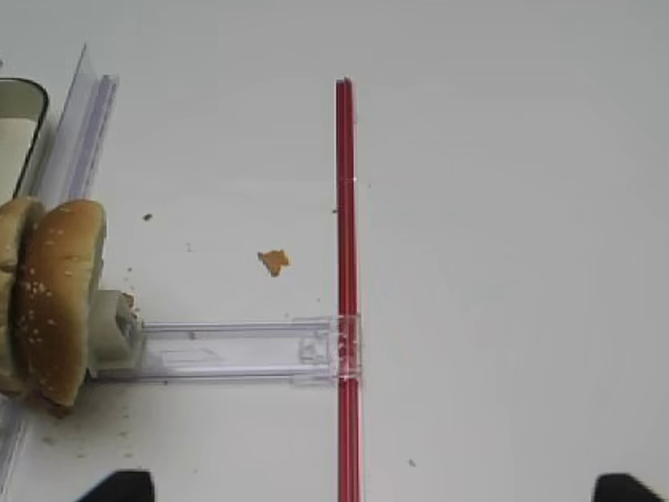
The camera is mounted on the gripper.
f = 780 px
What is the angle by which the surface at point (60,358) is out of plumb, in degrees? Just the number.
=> 16
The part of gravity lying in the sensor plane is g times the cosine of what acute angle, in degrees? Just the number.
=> 48
